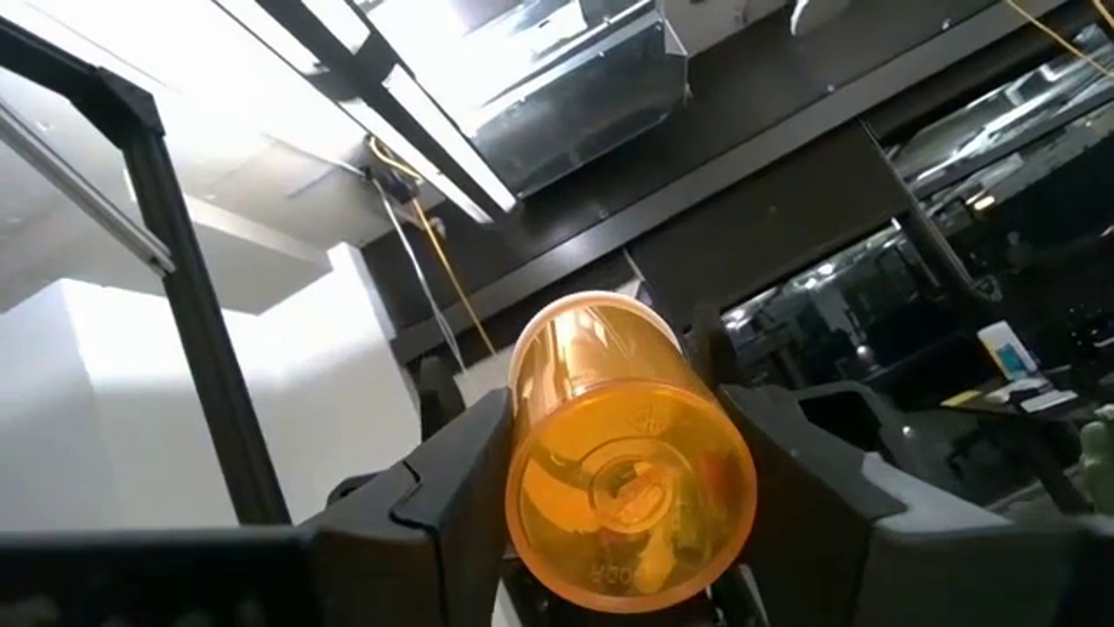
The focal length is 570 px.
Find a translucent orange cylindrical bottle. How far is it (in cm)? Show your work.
Pixel: (632, 495)
Opposite edges: (516, 448), (751, 458)
Span in the image = √((751 − 516)² + (458 − 448)²) = 235 px
Physical span ≈ 3.6 cm
Distance from the camera = focal length × physical span / span in the image = 570 × 3.6 / 235 = 8.7 cm
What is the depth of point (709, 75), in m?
3.550
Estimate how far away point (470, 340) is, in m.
3.755
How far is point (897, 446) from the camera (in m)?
0.145
